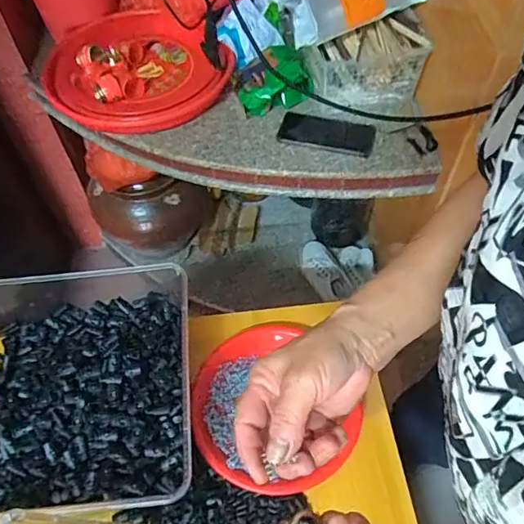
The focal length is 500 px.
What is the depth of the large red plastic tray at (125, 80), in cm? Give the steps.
Endpoints: (41, 73), (233, 71)
True size ≈ 37.6 cm
Size in pixels = √((233 − 41)² + (73 − 71)²) = 192 px
Depth = focal length × true size / size in pixels = 500 × 37.6 / 192 = 97.9 cm
